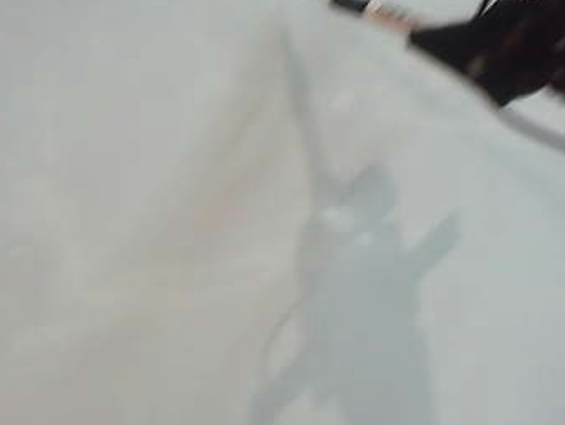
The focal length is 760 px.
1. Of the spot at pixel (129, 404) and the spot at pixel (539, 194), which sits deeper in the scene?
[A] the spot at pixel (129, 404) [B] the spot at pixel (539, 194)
[B]
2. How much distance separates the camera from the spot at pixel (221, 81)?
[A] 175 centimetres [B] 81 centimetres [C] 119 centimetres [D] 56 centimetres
[D]
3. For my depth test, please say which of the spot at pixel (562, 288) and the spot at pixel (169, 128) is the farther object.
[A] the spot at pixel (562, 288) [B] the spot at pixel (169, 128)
[A]
